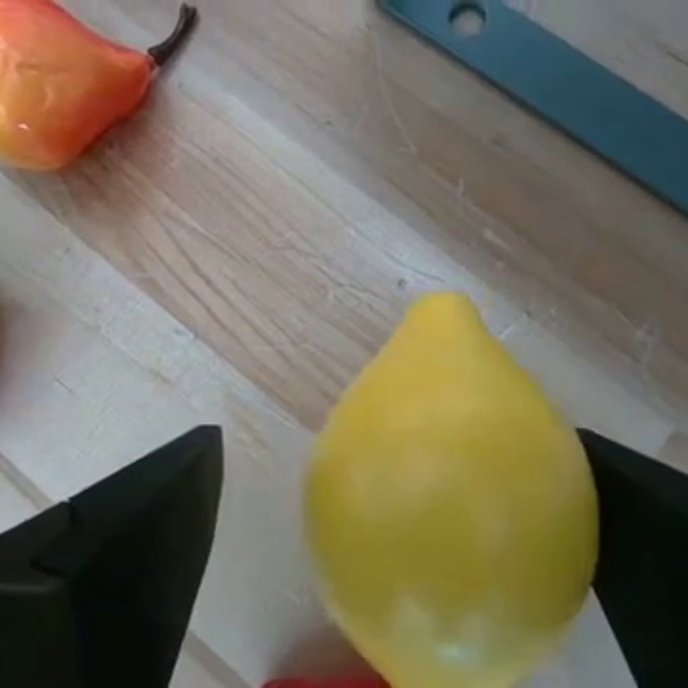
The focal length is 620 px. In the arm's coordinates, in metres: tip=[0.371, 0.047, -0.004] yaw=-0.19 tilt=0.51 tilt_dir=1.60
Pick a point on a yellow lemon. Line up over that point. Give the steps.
Yellow lemon: pixel (450, 480)
Going straight down, the gripper lands at: (393, 450)
Offset right in the picture ≈ 0.008 m
Offset up in the picture ≈ -0.003 m
Picture right, in the arm's axes = (cos(yaw), sin(yaw)) = (cos(-0.19), sin(-0.19)) = (0.982, -0.189)
Picture up, in the arm's axes = (-sin(yaw), cos(yaw)) = (0.189, 0.982)
Move = offset right · picture right + offset up · picture up = 0.008 · (0.982, -0.189) + (-0.003) · (0.189, 0.982) = (0.007, -0.004) m
Target = tip + move = (0.371, 0.047) + (0.007, -0.004) = (0.378, 0.043) m
Distance to move = √(0.007² + (-0.004)²) = 0.008 m
Lined up before moving (within 0.02 m)? 0.008 < 0.02, so yes
